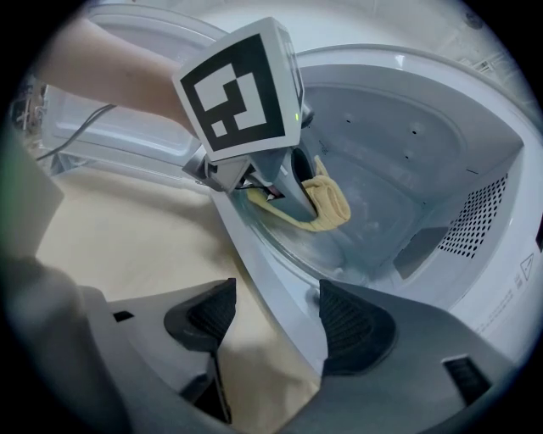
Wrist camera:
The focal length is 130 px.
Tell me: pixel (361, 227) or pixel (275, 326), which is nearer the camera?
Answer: pixel (275, 326)
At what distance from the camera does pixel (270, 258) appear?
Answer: 11 cm
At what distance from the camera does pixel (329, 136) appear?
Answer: 26 cm
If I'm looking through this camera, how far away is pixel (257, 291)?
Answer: 13 cm
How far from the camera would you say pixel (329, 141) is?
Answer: 28 cm
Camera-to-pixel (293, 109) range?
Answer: 7 cm
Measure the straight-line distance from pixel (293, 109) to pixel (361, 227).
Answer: 30 cm
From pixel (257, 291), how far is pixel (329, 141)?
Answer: 35 cm
